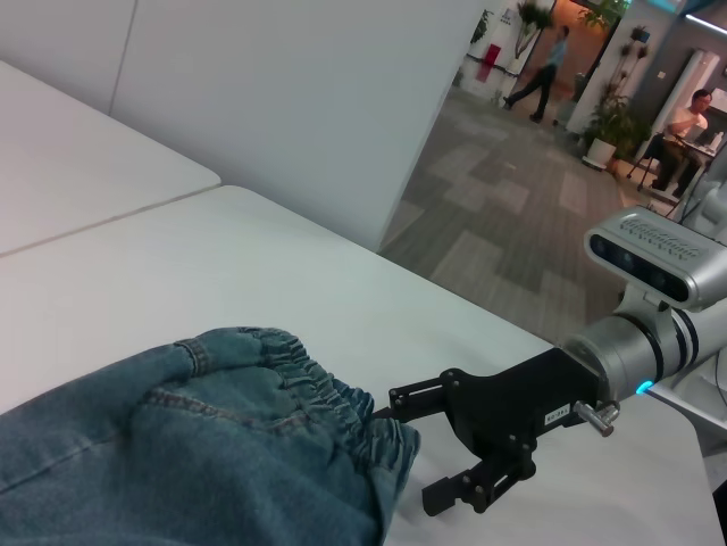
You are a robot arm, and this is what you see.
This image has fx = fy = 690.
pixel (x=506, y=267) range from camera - 294.6 cm
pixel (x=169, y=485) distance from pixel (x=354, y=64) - 54.2 cm
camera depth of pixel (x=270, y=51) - 80.0 cm
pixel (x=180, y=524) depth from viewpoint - 36.4 cm
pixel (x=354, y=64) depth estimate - 77.6 cm
